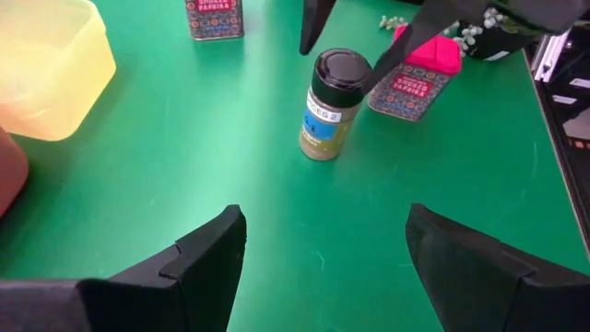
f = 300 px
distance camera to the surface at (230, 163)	11 inches
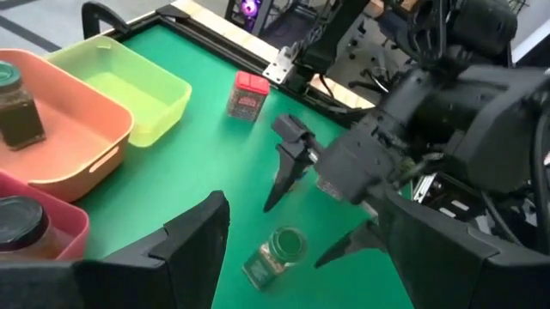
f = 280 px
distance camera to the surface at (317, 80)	31 inches
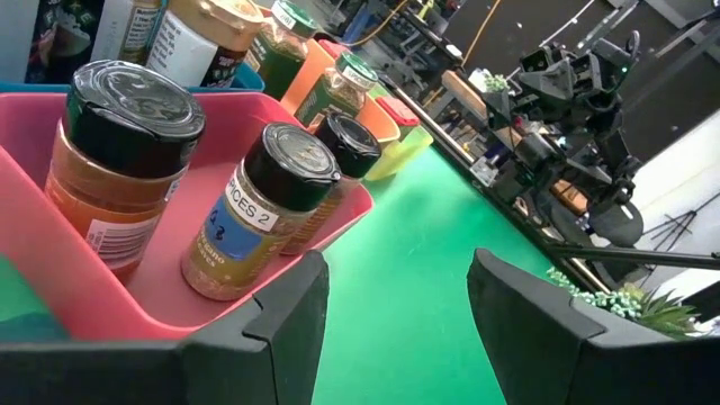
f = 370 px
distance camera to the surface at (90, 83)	6 inches
